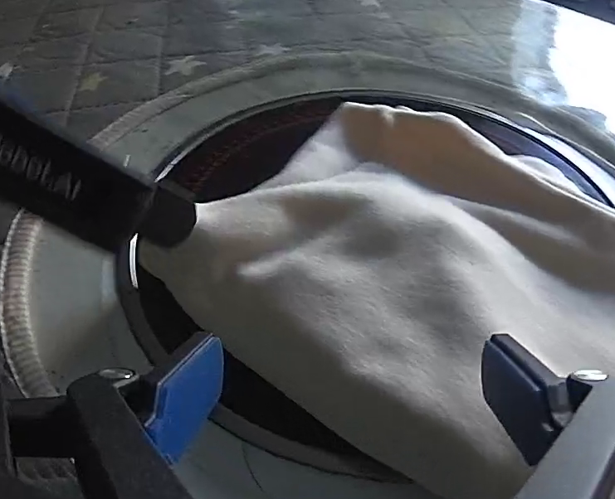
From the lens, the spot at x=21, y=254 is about 9.8 inches away.
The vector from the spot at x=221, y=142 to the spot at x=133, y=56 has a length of 4.7 inches.
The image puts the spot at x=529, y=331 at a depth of 7.9 inches.
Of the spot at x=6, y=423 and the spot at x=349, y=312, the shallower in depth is the spot at x=6, y=423.
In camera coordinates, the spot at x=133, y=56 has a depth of 15.1 inches.
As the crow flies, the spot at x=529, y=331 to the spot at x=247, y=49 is 10.8 inches.
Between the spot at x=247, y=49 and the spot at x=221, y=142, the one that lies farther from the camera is the spot at x=247, y=49.
